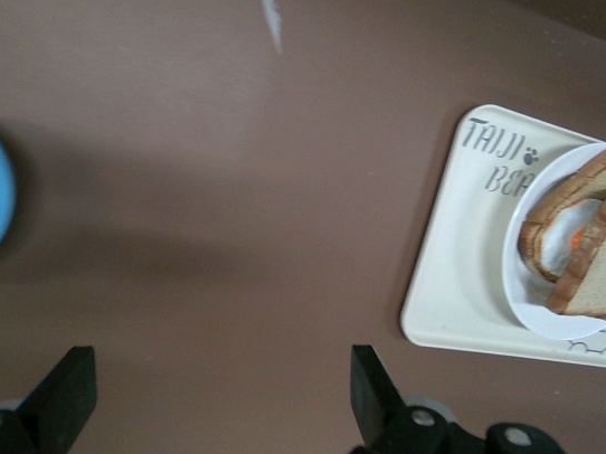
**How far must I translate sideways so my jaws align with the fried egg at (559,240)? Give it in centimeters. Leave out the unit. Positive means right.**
+33.8

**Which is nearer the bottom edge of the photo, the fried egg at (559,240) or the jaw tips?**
the jaw tips

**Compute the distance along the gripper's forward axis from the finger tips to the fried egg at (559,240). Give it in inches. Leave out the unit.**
11.6

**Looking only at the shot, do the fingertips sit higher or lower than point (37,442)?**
higher

